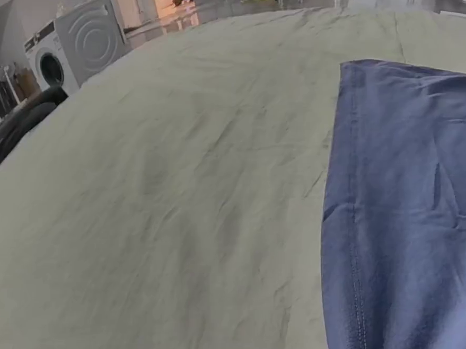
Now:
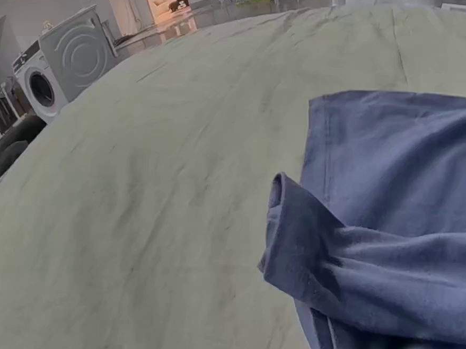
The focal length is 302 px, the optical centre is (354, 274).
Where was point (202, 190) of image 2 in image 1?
[263, 112]
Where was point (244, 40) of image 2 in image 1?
[270, 28]
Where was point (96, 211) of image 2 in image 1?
[164, 128]
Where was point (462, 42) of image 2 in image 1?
[451, 40]
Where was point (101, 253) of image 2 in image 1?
[176, 148]
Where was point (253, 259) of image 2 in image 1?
[308, 143]
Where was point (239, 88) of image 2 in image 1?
[278, 59]
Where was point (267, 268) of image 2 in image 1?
[335, 120]
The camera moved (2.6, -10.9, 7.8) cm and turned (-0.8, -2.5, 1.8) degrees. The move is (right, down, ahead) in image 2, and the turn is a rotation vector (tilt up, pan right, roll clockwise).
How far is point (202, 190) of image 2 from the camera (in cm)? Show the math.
In image 1: (263, 112)
Lens distortion: too large to triangulate
Depth by eye ≈ 20.7 cm
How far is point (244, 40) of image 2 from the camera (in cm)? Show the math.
In image 1: (270, 28)
Lens distortion: too large to triangulate
Depth by eye ≈ 44.4 cm
